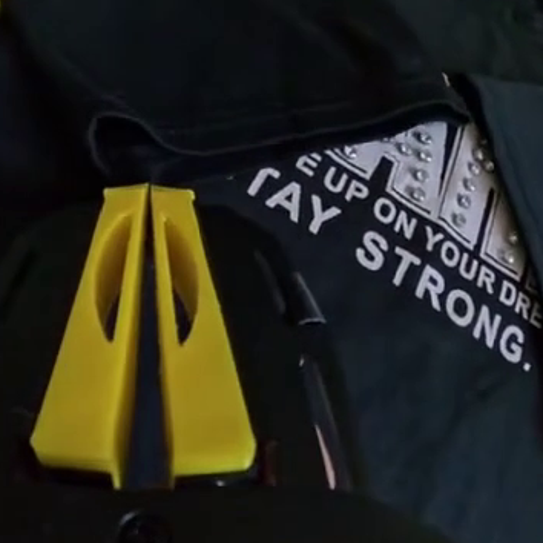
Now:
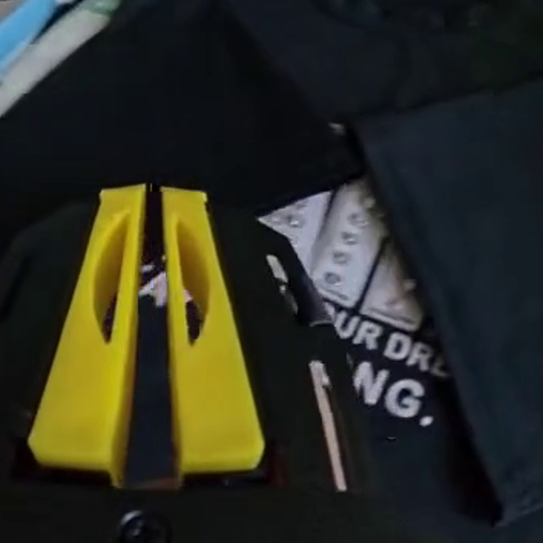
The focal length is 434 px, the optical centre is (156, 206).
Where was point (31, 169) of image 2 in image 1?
[123, 24]
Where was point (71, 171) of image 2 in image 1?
[179, 37]
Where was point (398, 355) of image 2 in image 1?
[506, 293]
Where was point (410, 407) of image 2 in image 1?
[516, 342]
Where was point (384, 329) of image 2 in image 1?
[496, 267]
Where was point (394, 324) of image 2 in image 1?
[503, 264]
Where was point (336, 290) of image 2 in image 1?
[459, 224]
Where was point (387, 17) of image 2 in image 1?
out of view
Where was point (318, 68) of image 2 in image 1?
[424, 16]
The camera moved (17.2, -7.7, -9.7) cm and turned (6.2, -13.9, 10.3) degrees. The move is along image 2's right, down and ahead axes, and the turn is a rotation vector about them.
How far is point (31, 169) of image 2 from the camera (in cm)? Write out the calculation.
Same point in image 1: (123, 24)
Lens distortion: too large to triangulate
Estimated depth: about 46.4 cm
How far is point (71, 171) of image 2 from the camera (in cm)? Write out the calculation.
Same point in image 1: (179, 37)
Lens distortion: too large to triangulate
Estimated depth: about 45.0 cm
